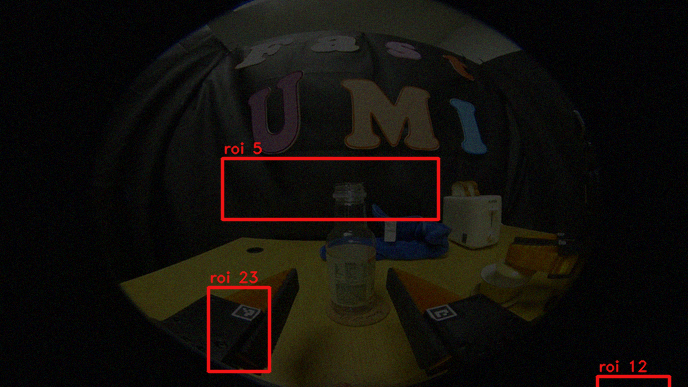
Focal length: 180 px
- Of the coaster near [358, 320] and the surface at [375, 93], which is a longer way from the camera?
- The surface at [375, 93].
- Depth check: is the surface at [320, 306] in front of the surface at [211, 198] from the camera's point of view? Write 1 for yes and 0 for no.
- 1
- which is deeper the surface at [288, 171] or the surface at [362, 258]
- The surface at [288, 171].
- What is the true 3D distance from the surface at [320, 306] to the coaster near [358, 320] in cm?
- 6.7 centimetres.
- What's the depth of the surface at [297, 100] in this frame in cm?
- 49.1 centimetres.
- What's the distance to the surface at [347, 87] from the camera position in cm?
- 48.9 centimetres.
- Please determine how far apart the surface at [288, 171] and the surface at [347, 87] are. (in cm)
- 39.4 centimetres.
